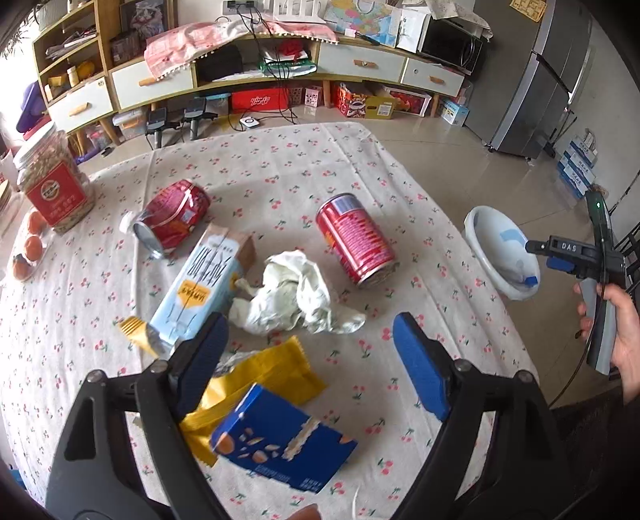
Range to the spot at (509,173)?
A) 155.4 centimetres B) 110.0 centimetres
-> B
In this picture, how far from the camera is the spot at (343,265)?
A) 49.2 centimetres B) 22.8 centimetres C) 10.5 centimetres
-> B
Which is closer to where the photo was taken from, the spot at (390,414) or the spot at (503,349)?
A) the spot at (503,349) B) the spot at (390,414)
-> B
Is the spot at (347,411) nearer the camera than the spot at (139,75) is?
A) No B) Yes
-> B
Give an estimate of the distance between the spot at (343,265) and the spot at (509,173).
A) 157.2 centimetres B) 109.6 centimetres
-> A
